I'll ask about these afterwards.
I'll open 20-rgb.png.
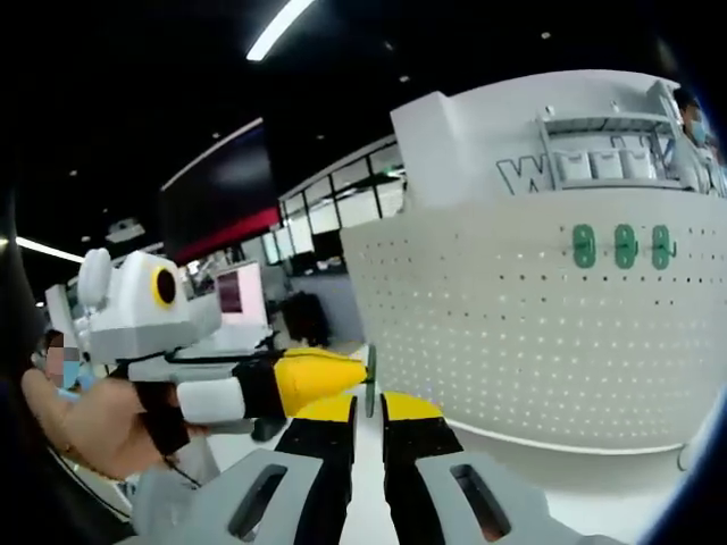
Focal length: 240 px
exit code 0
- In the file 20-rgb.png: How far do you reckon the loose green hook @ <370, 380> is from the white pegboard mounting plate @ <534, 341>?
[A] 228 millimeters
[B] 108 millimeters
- A
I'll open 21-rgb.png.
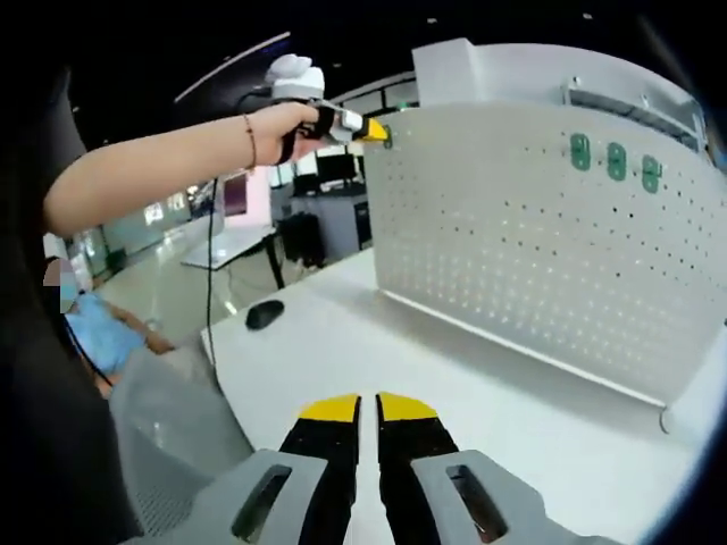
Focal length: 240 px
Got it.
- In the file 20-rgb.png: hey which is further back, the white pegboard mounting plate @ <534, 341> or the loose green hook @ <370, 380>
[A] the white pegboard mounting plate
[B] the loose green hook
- A
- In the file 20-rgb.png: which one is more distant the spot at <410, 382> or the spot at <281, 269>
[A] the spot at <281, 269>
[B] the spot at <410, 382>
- A
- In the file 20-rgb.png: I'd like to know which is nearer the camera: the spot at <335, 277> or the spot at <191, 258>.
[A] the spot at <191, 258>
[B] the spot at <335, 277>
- A
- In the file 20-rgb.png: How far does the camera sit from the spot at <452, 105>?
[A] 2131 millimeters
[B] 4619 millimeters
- A
